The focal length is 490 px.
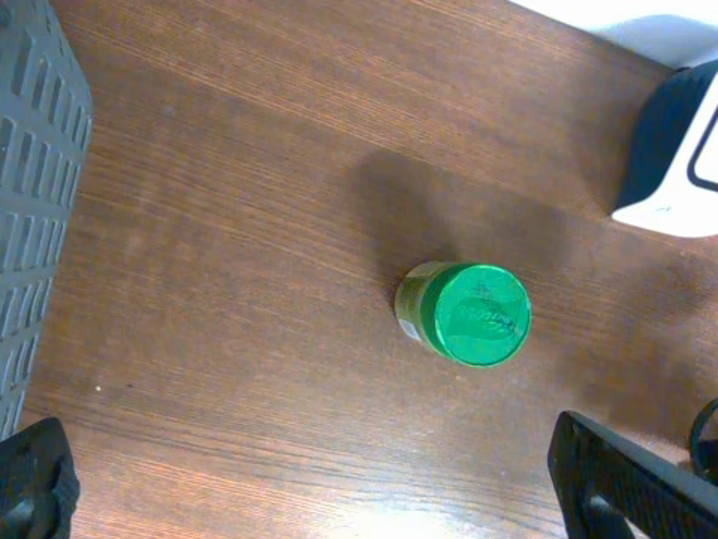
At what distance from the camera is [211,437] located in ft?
1.18

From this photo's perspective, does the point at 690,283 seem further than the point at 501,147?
Yes

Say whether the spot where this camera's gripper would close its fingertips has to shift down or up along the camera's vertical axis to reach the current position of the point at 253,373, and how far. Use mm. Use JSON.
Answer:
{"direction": "down", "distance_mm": 46}

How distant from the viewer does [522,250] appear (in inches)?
16.48

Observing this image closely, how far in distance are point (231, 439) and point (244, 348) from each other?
71 mm

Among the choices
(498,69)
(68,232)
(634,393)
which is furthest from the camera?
(634,393)

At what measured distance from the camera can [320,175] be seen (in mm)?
377

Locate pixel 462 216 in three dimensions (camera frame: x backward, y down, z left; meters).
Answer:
(-0.405, -0.043, -0.084)

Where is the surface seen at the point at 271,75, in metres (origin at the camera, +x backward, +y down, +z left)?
(-0.366, -0.148, 0.067)

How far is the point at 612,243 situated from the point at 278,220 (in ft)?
0.94

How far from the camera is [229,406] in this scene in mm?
363

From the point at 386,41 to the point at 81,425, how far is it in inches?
14.74

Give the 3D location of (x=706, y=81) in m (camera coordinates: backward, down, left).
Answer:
(-0.369, -0.134, -0.248)

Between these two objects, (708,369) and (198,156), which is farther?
(708,369)

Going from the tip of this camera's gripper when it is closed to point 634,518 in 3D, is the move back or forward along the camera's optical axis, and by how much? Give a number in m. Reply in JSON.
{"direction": "back", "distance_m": 0.021}

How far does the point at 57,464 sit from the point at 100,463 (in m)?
0.30

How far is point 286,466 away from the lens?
0.37 metres

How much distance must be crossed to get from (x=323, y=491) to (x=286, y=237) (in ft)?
0.67

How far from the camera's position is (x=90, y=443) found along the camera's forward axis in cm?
33.9

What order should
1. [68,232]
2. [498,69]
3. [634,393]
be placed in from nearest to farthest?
[68,232] < [498,69] < [634,393]

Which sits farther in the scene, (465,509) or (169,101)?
(465,509)

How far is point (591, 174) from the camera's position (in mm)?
432

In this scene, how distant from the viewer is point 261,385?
1.208ft

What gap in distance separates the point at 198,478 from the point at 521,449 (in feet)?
0.87

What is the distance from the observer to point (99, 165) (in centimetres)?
33.7

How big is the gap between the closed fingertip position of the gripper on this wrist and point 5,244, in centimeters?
20.1

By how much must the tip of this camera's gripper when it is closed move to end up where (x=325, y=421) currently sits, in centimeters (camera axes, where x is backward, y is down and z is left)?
(-28.6, 8.5, 1.7)
